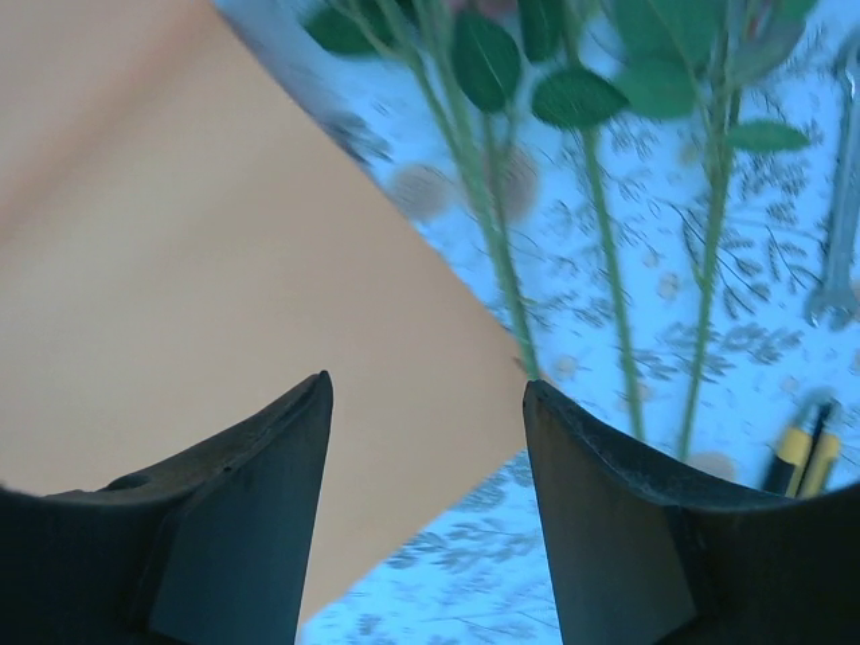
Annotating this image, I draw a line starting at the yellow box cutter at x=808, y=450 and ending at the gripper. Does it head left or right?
Left
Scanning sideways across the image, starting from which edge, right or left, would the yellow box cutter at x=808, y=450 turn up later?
Left
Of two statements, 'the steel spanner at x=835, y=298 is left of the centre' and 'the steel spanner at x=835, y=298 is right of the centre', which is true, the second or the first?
The second
